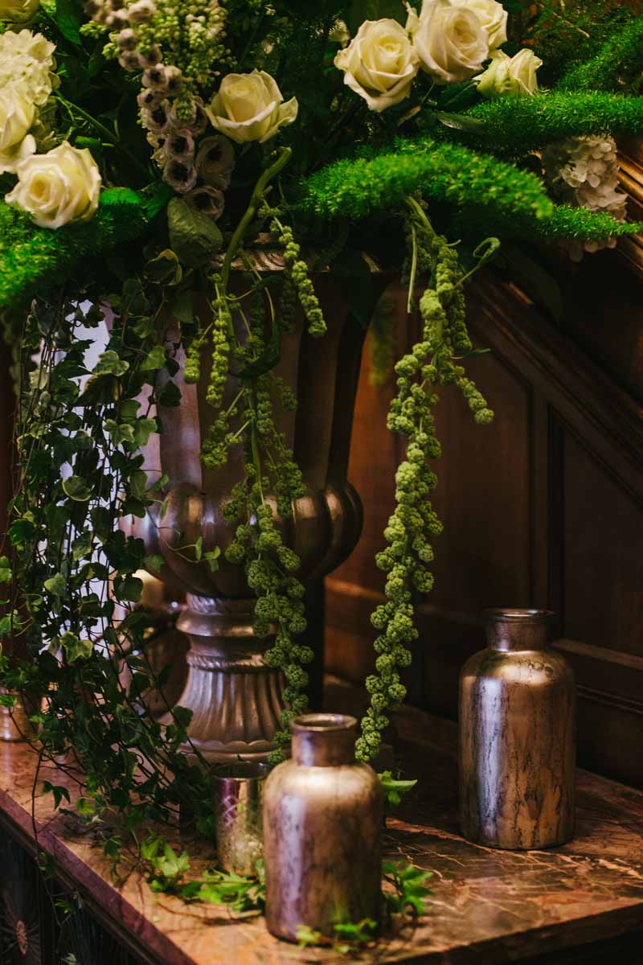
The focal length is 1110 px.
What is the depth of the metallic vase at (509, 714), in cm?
107.7
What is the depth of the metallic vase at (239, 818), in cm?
101.3
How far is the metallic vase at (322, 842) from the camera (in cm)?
86.6
